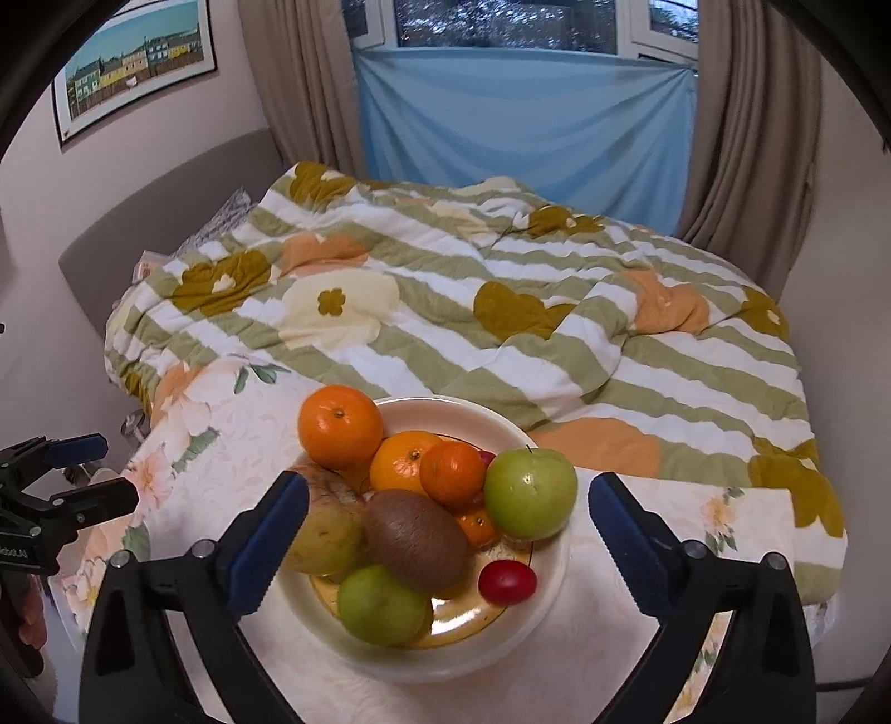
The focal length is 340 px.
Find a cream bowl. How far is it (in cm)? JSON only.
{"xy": [549, 603], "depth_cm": 15.9}
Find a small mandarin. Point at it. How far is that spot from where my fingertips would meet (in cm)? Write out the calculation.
Where the fingertips would meet: pixel (449, 474), depth ~ 12.9 cm
Small mandarin: pixel (451, 472), depth ~ 17.9 cm
Ahead = object depth - fingertip depth = 17.9 - 12.9 = 5.0 cm
Right of the fingertips ~ 0.2 cm
Down from the fingertips ~ 1.3 cm
Distance = sqrt(ahead**2 + right**2 + down**2) = sqrt(5.0**2 + 0.2**2 + 1.3**2) = 5.2 cm
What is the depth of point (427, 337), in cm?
62.8
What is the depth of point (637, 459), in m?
0.39
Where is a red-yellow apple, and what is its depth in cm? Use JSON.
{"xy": [326, 534], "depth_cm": 16.3}
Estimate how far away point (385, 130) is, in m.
1.18
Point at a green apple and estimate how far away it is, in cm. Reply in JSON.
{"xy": [529, 492], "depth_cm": 16.7}
